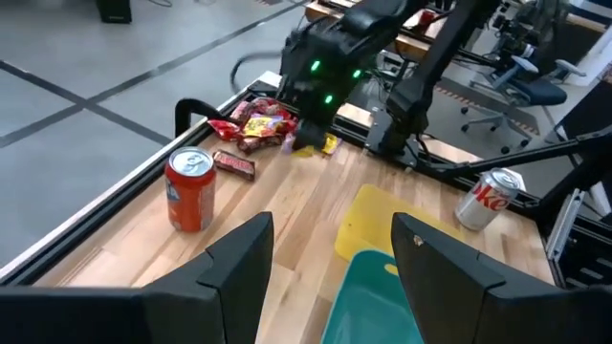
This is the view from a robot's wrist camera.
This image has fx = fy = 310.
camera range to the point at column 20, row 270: 36cm.
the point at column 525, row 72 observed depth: 259cm.
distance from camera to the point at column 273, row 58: 312cm.
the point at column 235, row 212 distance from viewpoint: 52cm.
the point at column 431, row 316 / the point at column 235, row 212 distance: 46cm.
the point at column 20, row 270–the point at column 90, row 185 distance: 135cm.
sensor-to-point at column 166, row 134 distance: 191cm.
